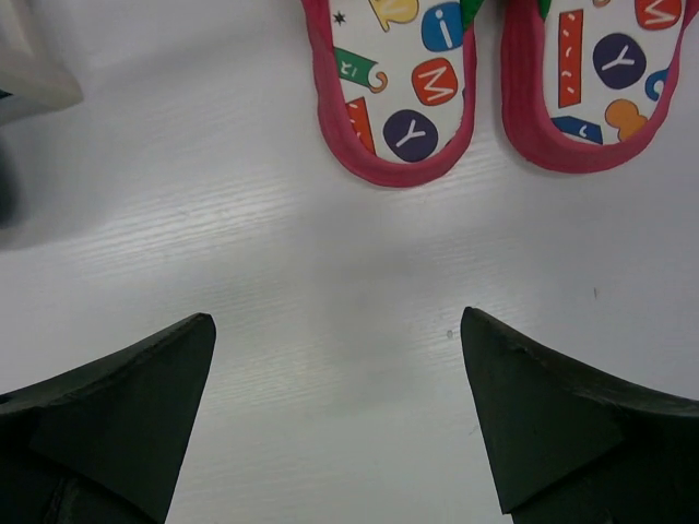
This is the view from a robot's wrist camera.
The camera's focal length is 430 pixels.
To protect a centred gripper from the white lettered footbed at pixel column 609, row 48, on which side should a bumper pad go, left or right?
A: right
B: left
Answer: A
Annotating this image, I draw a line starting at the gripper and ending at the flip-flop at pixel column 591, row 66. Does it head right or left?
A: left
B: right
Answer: B
